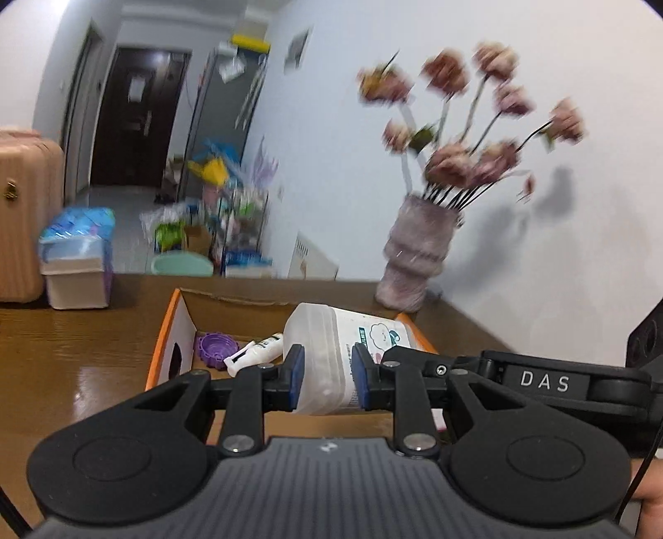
whats closer to the camera the surface at column 259, row 219 or the surface at column 185, row 386
the surface at column 185, row 386
distance camera the surface at column 258, row 115
2421 millimeters
Quick check: how far is the surface at column 185, row 386 from the surface at column 463, row 298?
775 millimeters
closer to camera: the surface at column 446, row 287 or the surface at column 137, row 56?
the surface at column 446, row 287
Of the surface at column 463, row 298 and the surface at column 576, row 408, which sits deeper in the scene?
the surface at column 463, row 298
How far are the surface at column 137, row 56 and the surface at column 259, row 219 from each other?
3545 millimeters
